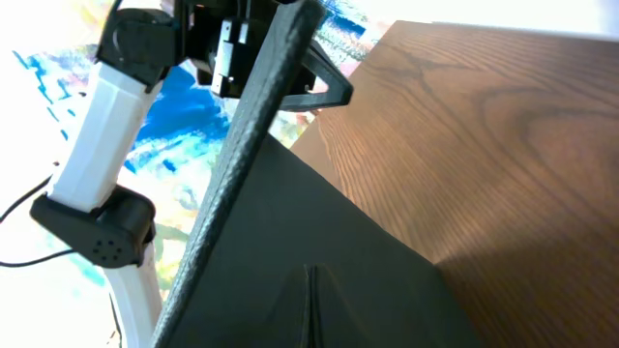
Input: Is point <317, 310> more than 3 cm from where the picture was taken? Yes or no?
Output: Yes.
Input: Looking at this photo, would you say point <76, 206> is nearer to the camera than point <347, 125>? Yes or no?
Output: Yes.
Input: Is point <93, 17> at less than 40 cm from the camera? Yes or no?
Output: No.
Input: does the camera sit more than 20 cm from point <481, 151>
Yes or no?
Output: Yes.
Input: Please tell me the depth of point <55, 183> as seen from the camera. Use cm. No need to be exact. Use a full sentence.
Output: The picture puts point <55, 183> at a depth of 34 cm.
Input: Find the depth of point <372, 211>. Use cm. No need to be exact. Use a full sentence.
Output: The z-distance from the camera to point <372, 211> is 48 cm.
